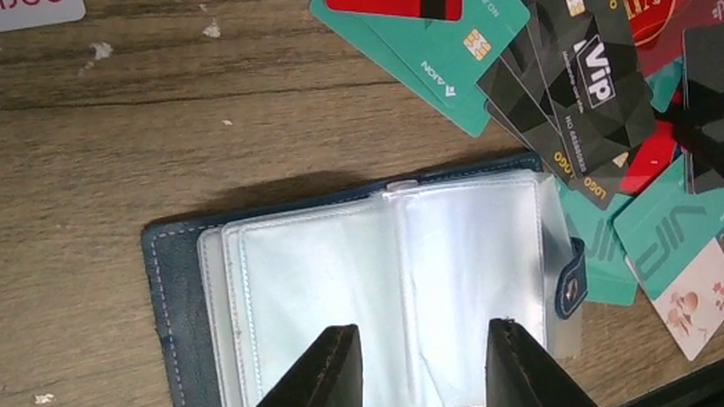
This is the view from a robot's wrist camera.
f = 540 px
- After a vertical flip of this frame, where would the teal credit card at pixel x=667, y=223 appear: right or left?
- Right
- Which way, left or right, is the wrong direction to pan the camera to centre the teal credit card at pixel x=667, y=223?
- Left
